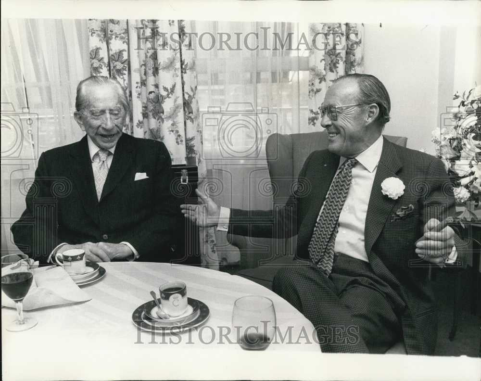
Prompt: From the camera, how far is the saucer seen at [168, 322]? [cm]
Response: 114.2 centimeters, roughly.

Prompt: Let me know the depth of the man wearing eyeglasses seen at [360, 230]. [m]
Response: 1.532 meters, roughly.

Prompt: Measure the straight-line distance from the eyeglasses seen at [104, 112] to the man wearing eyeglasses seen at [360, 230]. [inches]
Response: Estimated: 35.0 inches.

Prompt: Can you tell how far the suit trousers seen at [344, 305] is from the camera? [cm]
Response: I'd estimate 142.4 centimeters.

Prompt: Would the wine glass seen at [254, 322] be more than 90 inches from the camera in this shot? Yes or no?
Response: No

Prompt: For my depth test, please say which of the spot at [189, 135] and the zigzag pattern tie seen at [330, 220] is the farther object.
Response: The farther one is the spot at [189, 135].

